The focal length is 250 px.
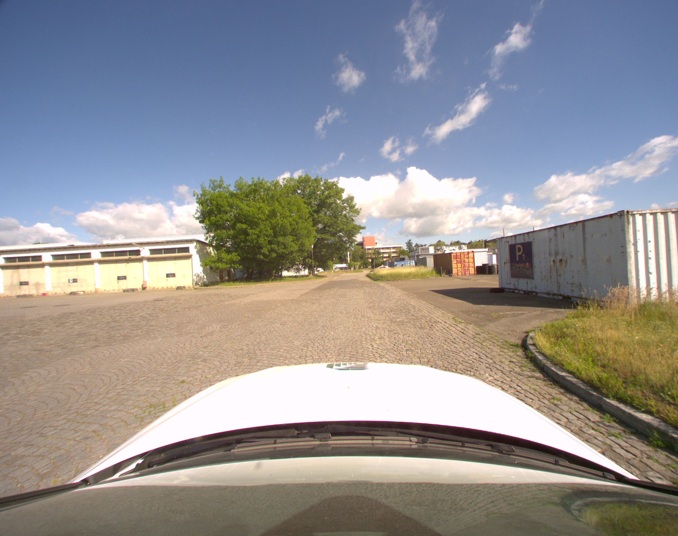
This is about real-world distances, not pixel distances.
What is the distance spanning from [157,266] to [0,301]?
14.2m

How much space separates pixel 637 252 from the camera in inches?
260

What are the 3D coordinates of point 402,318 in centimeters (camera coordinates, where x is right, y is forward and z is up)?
(172, 746, -152)

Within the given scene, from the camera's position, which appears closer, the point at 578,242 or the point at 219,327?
the point at 219,327

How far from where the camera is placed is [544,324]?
5.23 m

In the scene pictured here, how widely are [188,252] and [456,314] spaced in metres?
30.9

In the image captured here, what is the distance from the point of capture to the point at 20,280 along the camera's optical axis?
30680mm

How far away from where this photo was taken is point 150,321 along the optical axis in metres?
8.83

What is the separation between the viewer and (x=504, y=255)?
12.1m

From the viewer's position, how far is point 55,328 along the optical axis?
27.7 ft

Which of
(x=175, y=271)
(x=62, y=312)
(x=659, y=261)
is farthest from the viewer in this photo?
(x=175, y=271)

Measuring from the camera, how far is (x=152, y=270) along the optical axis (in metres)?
30.1

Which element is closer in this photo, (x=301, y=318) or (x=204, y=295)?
(x=301, y=318)

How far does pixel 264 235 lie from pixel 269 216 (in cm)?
239

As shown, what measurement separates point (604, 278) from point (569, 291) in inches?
52.5

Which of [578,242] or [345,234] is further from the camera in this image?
[345,234]

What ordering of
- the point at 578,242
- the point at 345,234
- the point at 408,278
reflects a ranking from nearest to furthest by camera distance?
the point at 578,242
the point at 408,278
the point at 345,234

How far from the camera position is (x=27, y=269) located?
30665 millimetres

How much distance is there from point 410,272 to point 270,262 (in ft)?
57.2

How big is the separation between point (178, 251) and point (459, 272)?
32.1m

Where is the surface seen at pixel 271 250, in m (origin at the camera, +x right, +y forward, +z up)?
(-8.46, 29.90, 1.92)

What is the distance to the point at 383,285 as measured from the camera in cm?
2180

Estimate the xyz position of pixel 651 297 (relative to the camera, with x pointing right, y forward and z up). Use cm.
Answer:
(777, 641, -77)
